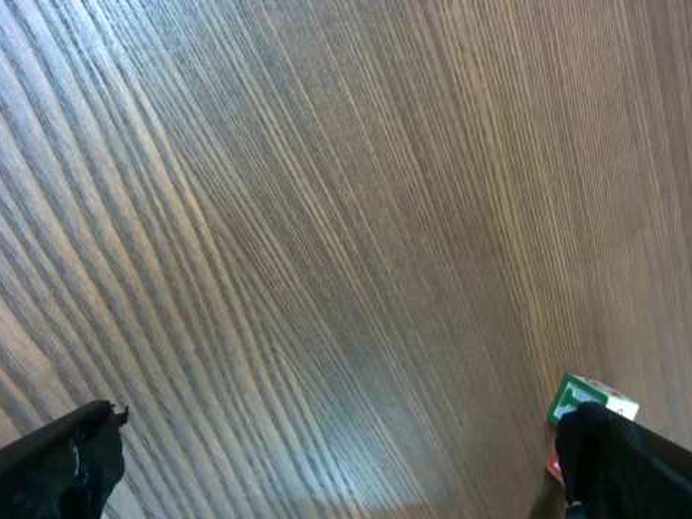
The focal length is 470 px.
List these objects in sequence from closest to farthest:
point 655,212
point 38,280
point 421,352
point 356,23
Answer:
point 38,280 < point 356,23 < point 421,352 < point 655,212

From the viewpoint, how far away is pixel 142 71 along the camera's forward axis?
15.5 centimetres

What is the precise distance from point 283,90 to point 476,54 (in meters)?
0.09

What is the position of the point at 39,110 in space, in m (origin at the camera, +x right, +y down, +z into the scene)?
(-0.096, -0.047, 0.147)

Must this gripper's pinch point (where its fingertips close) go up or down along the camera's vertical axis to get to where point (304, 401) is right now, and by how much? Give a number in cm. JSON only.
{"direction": "down", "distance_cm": 2.9}

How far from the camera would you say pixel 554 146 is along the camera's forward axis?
0.23 metres

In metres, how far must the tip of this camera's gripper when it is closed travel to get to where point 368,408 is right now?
0.13

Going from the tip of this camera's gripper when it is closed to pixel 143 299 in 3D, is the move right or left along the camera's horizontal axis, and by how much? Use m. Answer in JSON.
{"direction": "left", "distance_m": 0.074}

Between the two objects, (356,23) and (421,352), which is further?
(421,352)

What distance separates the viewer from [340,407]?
21.7cm

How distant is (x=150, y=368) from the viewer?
17.8cm

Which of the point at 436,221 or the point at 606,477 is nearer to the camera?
the point at 606,477

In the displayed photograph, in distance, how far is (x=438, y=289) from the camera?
224mm

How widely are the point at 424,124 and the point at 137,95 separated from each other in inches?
4.43

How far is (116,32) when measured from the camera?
0.15 m

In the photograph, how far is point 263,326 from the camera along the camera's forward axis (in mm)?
193

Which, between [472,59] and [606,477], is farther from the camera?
[472,59]

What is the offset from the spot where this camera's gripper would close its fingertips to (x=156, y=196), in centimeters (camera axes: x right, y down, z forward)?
(-6.7, -5.6, 7.0)

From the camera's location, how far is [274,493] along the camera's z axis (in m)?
0.21

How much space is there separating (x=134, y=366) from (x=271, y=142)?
0.325 feet

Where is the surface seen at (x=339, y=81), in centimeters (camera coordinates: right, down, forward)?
(-0.2, -6.9, 18.2)

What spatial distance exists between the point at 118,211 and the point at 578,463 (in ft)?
0.51

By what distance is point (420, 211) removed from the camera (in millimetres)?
210

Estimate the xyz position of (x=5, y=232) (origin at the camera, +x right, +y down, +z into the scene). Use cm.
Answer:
(-11.0, -0.9, 15.0)

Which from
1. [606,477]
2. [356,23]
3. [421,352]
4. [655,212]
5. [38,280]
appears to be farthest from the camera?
[655,212]

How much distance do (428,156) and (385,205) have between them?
2.9 cm

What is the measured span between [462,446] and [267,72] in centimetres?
21.1
